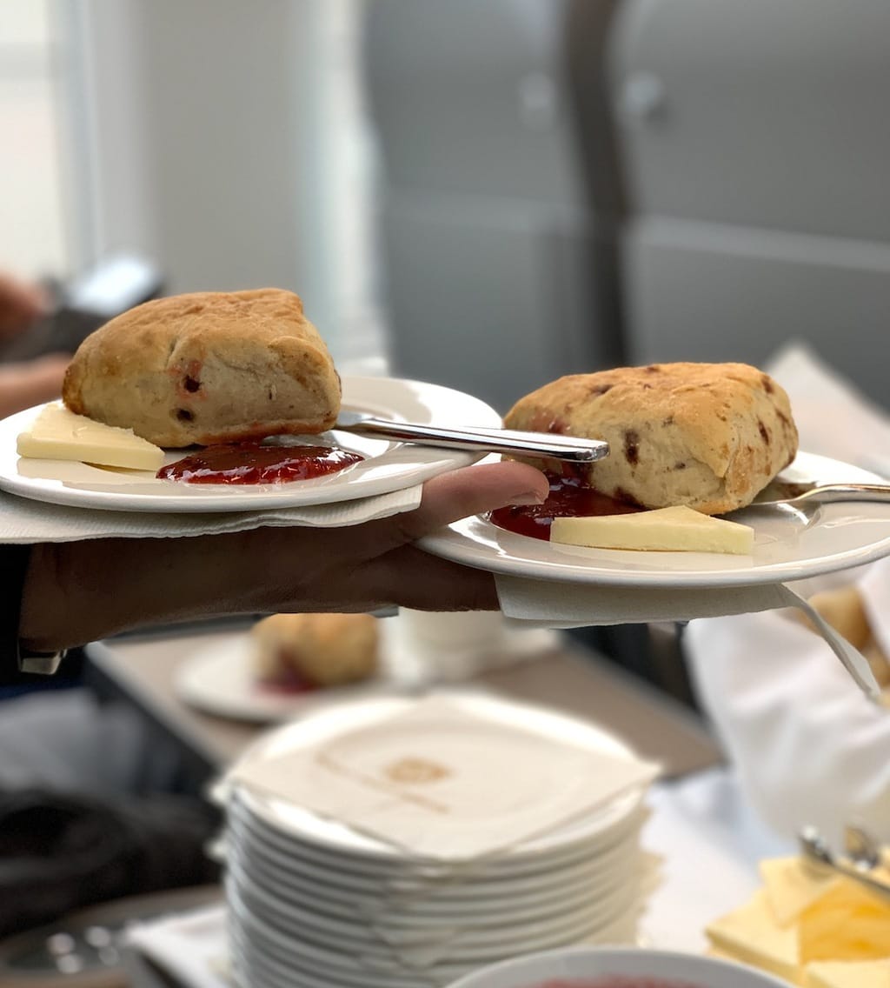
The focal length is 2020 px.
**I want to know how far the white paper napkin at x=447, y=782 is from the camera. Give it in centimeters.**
83.3

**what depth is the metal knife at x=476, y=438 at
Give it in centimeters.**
59.7

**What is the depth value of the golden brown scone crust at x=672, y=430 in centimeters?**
60.5

